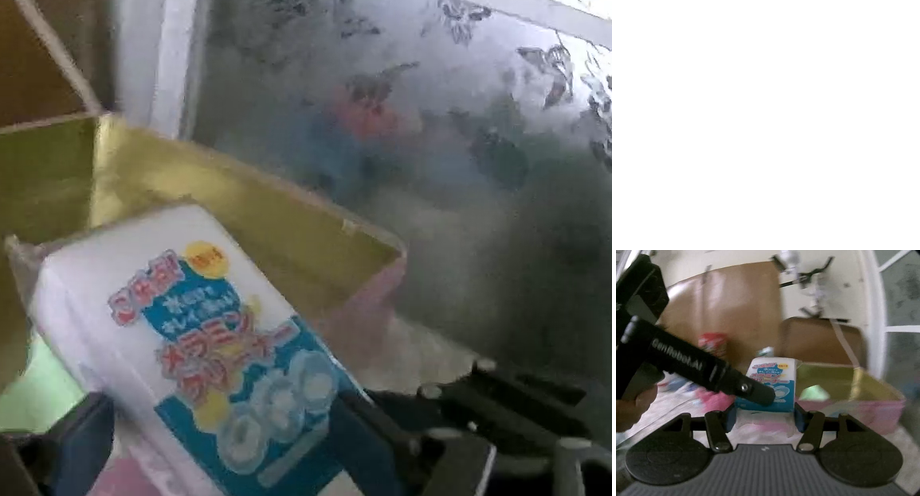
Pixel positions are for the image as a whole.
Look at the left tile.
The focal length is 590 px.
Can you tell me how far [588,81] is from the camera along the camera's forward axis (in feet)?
1.361

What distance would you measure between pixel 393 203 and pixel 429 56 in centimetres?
14.0

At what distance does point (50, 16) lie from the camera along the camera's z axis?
0.467m

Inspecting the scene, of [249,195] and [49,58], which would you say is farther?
[49,58]

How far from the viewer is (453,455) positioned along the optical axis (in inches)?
3.58

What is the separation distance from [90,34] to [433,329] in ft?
1.438

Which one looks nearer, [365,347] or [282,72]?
[365,347]

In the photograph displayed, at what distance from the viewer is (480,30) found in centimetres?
44.7

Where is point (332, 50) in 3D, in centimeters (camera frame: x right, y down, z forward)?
(2.7, -18.2, 52.5)

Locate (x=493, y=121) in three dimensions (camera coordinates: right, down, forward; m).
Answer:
(0.157, -0.104, 0.469)

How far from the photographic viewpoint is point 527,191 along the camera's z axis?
0.472 meters

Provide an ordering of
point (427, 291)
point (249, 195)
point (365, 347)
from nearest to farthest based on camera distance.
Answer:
1. point (365, 347)
2. point (249, 195)
3. point (427, 291)

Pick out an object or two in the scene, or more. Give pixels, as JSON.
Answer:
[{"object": "sponge pack", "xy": [209, 374]}]

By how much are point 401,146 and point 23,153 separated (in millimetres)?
323

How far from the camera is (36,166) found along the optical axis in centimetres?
44.2

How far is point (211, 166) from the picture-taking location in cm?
43.6

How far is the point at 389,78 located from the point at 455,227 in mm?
144

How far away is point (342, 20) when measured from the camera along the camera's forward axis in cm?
50.8
